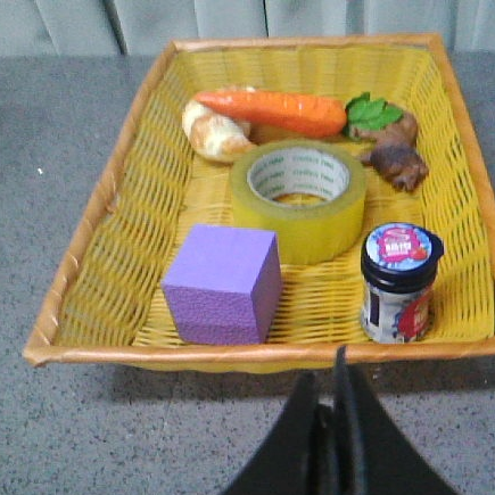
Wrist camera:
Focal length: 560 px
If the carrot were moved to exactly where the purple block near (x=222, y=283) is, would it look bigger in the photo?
yes

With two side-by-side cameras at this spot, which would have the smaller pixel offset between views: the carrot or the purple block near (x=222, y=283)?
the carrot

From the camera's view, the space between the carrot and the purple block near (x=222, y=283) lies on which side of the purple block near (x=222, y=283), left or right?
right

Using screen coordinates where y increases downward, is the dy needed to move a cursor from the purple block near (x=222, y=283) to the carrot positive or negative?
negative

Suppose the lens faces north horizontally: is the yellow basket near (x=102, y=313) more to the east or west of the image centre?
west

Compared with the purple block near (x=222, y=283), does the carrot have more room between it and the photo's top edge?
no

